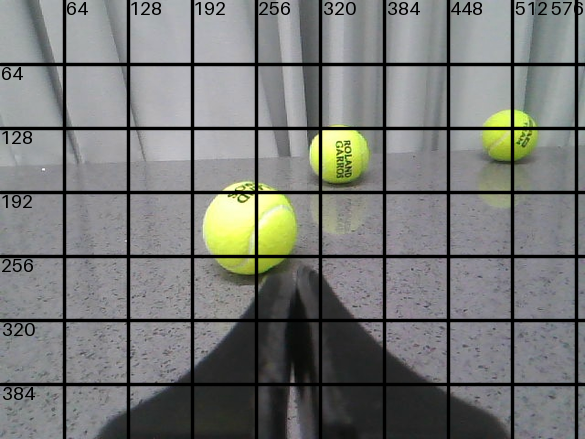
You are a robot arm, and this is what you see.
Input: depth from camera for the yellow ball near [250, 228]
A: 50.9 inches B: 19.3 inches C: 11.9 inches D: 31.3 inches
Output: C
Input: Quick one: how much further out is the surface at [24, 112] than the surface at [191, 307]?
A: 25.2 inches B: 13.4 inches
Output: B
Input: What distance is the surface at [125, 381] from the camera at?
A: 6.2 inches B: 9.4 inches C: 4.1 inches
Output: B
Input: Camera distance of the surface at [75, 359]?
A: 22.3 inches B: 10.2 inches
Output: B
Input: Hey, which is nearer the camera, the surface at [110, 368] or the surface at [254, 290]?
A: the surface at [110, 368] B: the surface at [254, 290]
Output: A
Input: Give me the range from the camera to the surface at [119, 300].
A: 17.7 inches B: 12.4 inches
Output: B
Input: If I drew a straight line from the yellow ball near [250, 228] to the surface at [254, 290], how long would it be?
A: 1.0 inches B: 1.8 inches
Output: B
